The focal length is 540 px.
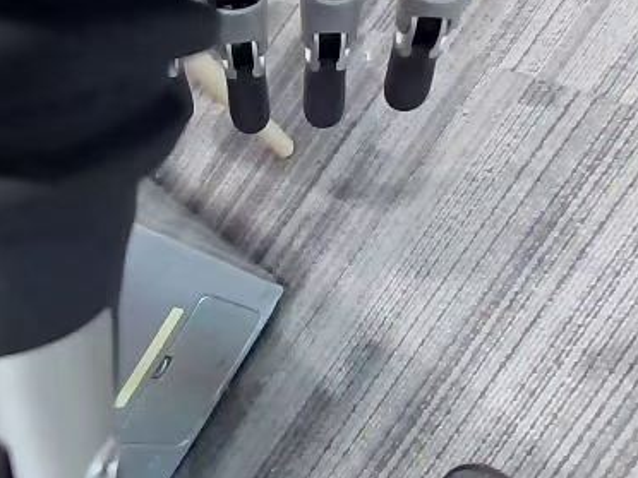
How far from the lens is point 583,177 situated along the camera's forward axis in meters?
0.483

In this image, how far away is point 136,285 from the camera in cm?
36.1

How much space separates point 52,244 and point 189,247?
1.116 ft

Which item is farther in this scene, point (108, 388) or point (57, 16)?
point (108, 388)

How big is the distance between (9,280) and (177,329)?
36.8 centimetres

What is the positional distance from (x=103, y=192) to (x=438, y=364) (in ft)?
1.474

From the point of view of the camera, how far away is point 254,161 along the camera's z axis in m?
0.604

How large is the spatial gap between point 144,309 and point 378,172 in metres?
0.272

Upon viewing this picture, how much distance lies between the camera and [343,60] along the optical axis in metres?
0.172

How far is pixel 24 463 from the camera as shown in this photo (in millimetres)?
75

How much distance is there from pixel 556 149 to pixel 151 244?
352 millimetres

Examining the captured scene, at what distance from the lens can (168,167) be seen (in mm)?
655

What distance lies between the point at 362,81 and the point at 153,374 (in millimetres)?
368

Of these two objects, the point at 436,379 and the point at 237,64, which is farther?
the point at 436,379

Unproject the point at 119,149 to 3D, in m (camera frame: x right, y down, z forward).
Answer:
(-0.023, -0.010, 0.059)

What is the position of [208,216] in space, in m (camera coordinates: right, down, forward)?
(-0.126, -0.025, 0.603)

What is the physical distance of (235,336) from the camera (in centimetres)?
47.8

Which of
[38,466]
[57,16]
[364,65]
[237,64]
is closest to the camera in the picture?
[57,16]

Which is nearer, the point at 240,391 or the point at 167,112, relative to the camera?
the point at 167,112

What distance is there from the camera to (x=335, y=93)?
17.9 centimetres

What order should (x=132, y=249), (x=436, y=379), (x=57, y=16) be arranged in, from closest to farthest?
(x=57, y=16) → (x=132, y=249) → (x=436, y=379)

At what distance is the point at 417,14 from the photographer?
0.468 feet

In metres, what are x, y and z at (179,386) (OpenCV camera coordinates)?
(-0.117, 0.123, 0.448)
